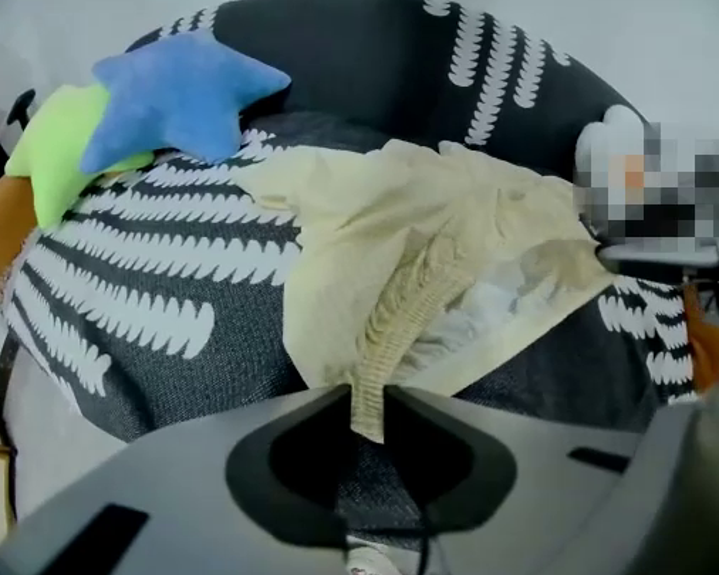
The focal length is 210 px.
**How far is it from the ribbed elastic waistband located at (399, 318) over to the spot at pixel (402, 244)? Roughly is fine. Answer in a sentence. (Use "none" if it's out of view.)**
distance from the ribbed elastic waistband located at (399, 318) to the spot at pixel (402, 244) is roughly 6 cm

